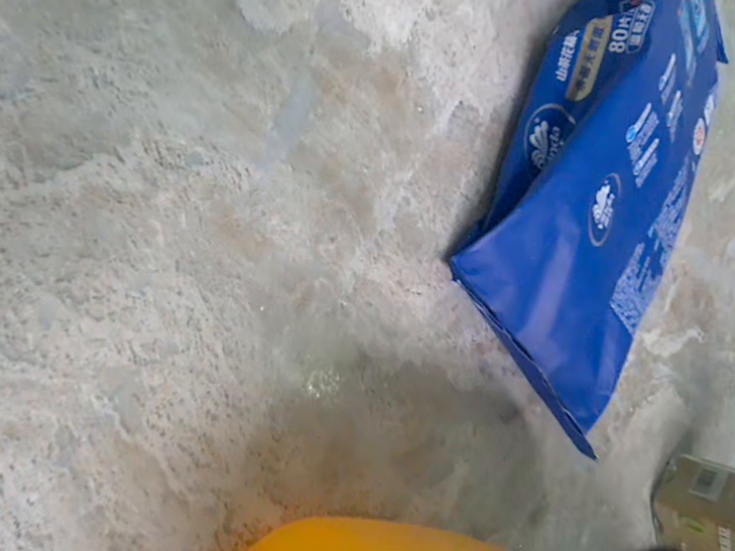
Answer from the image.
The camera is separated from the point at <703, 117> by 34.6 cm.
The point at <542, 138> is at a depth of 26.7 cm.
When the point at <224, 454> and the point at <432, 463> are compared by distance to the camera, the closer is the point at <224, 454>.
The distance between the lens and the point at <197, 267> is 17.8 cm.
